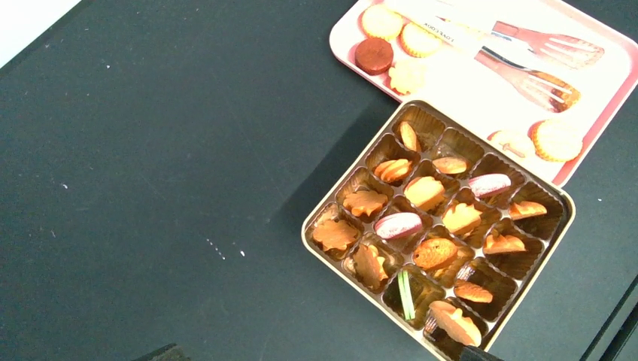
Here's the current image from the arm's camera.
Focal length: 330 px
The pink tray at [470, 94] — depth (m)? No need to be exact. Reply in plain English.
0.37 meters from the camera.

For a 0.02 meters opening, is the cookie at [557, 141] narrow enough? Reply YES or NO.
NO

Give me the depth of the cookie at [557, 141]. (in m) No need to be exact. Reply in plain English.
Roughly 0.34 meters from the viewpoint.

